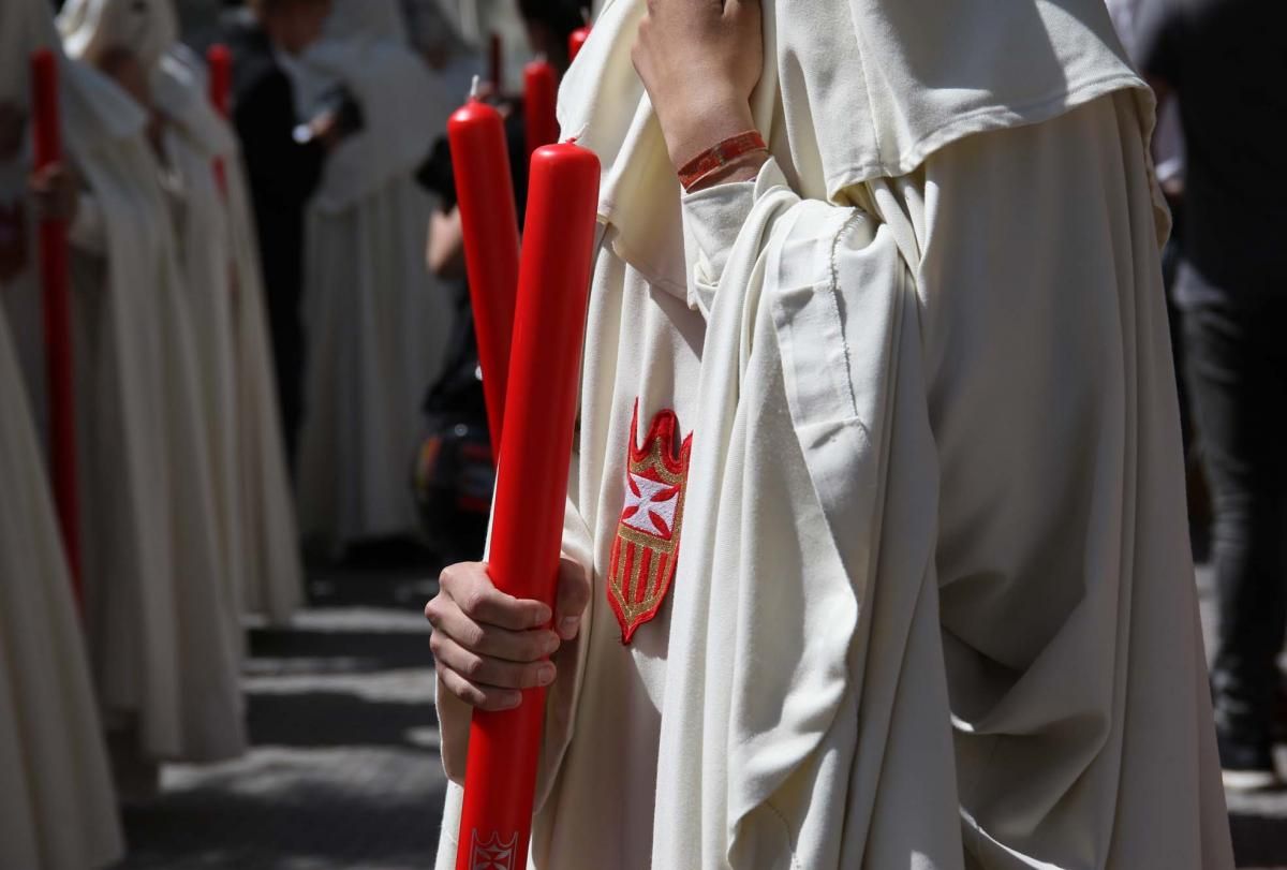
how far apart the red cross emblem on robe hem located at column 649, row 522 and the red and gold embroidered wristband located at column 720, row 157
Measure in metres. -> 0.246 metres
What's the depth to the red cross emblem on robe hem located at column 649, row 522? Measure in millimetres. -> 1976 millimetres
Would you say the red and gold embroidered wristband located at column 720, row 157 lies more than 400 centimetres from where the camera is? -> no
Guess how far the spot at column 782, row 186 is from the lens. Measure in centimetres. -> 192.6 centimetres
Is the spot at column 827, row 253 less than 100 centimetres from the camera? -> no
